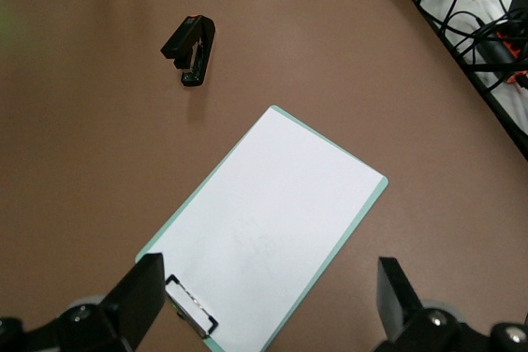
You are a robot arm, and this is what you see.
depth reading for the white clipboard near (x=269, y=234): 19.4 in.
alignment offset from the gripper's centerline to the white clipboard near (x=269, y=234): Left by 1.0 in, then down by 4.6 in.
